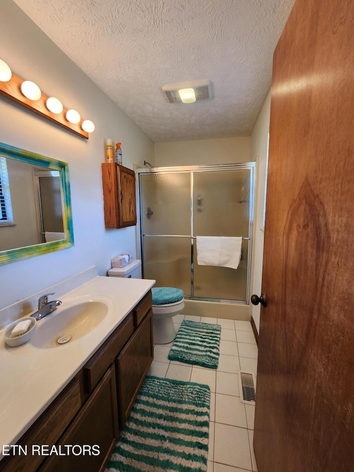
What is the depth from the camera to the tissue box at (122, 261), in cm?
180.6
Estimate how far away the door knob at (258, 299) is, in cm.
89.2
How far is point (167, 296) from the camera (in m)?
1.90
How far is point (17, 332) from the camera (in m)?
0.82
